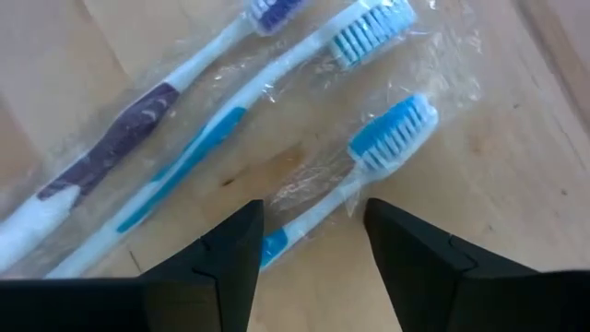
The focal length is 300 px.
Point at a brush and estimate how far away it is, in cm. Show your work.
Position in the image: (41, 213)
Edges: (127, 108), (150, 133)
Span in the image = √((150 - 127)² + (133 - 108)²) = 34 px
Physical span ≈ 1.2 cm
Distance = focal length · physical span / span in the image = 300 · 1.2 / 34 = 10.6 cm
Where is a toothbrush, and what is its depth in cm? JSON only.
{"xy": [392, 137], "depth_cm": 9.4}
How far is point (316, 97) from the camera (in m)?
0.099
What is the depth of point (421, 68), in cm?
9.8
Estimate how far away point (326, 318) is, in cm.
10.4
